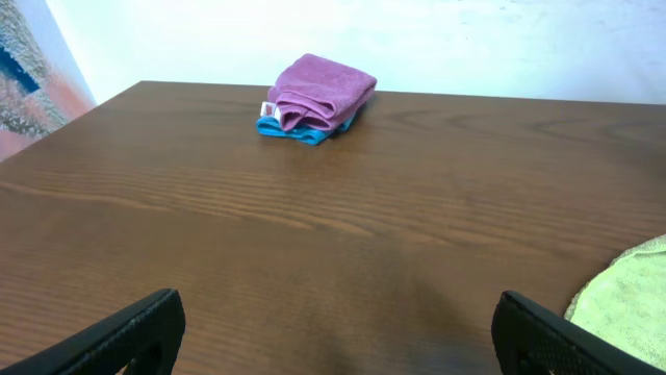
> Depth check: which is nearer the camera, point <592, 111> or the green cloth at <630, 302>?
green cloth at <630, 302>
> Please report the distance between the lens and point <519, 244>. In millimeters, please. Digits only.
313
> how far between point <548, 318> and the green cloth at <630, 302>
In millimeters, please. Digits only.
265
> From where this photo was taken, how far away is point <548, 318>? In millimeters, please. Digits only.
75
> What is the direct line distance between point <536, 166> and point <354, 123>? In millimeters, please. Digits only.
250
